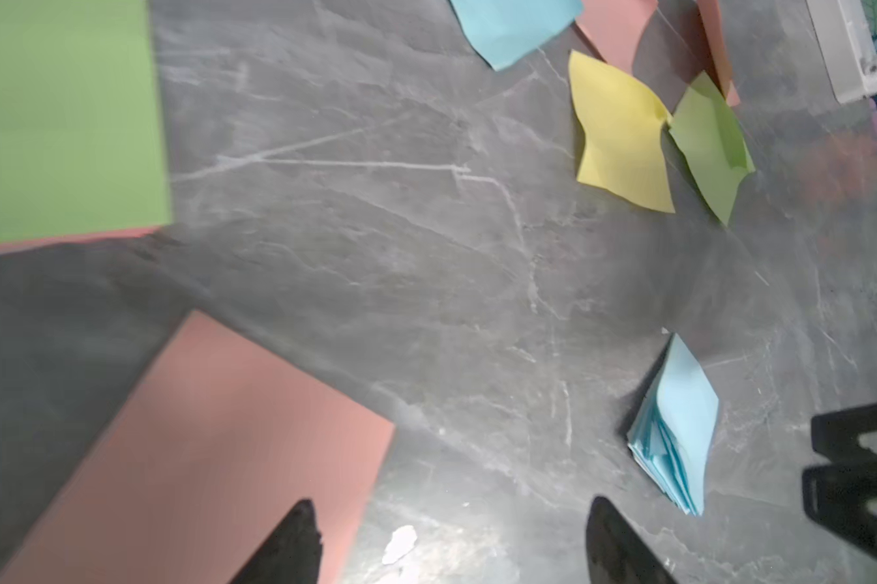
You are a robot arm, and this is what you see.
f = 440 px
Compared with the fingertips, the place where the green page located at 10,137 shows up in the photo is higher.
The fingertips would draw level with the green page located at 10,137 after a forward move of 2.3in.
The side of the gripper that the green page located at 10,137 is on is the left.
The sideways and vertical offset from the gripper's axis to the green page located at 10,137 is 4.8in left and 2.6in up.
